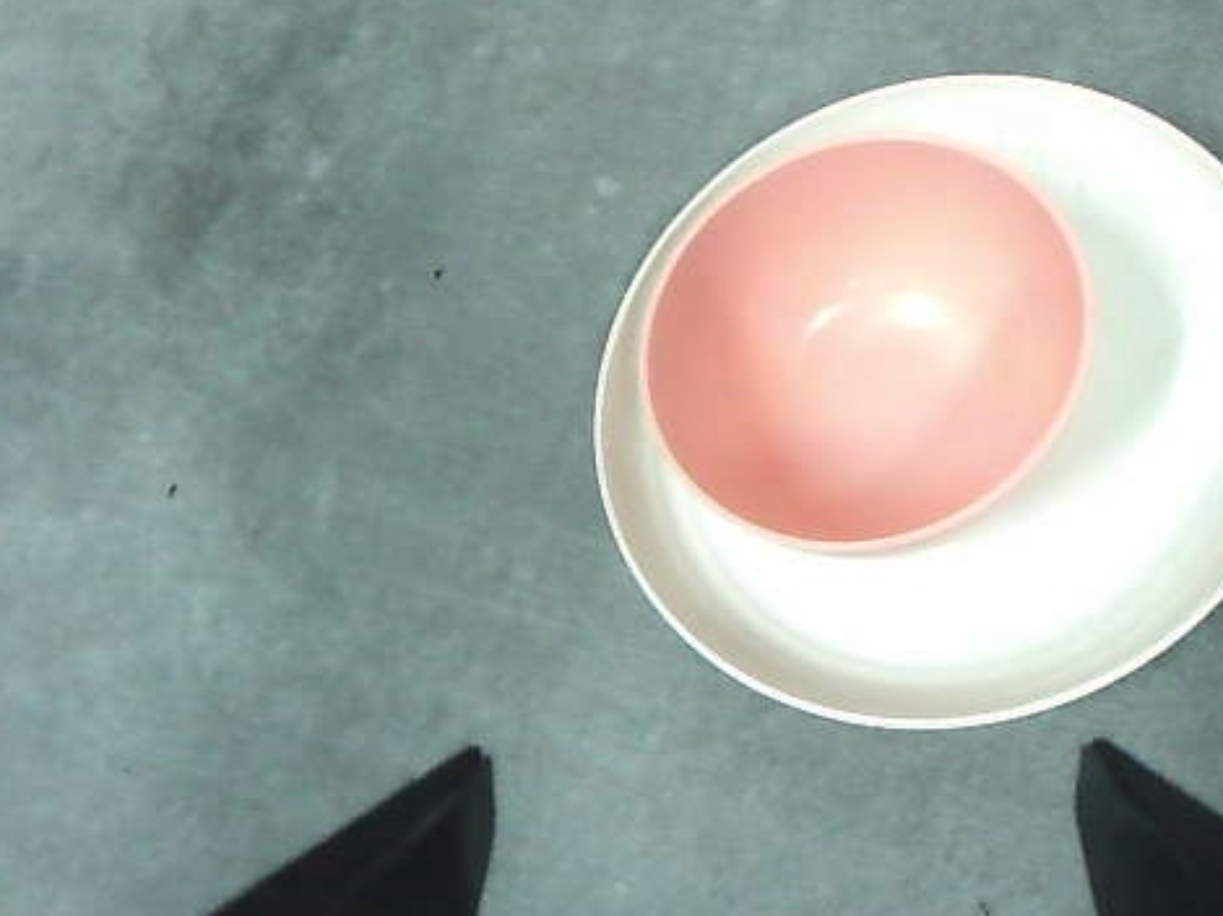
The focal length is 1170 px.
### Looking at the white plate at <1000, 620> and the bowl at <867, 323>, which would be longer if you measured them in real life?
white plate

### vertically in the picture, does the white plate at <1000, 620> go down or up to reach the bowl at <867, 323>?
up

### Which lateral direction should the bowl at <867, 323> be displaced in so that it is horizontally centred in the frame, the camera remaining stationary?
left

